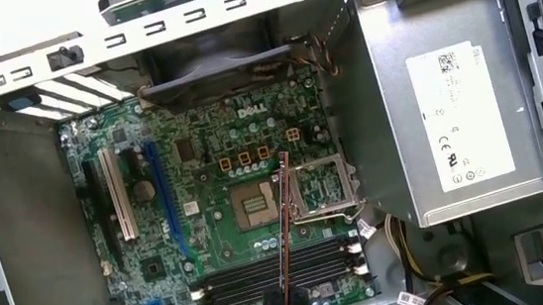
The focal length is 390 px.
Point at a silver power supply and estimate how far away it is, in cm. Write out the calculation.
Location: (455, 126)
Edge pixels: (408, 6), (464, 214)
Apparent span = √((464 − 408)² + (214 − 6)²) = 215 px
Physical span ≈ 12.1 cm
Distance = focal length × physical span ÷ apparent span = 390 × 12.1 ÷ 215 = 21.9 cm
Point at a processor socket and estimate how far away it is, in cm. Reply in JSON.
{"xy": [257, 202], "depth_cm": 36.5}
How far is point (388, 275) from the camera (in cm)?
37.9
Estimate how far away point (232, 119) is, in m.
0.362
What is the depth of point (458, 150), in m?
0.220
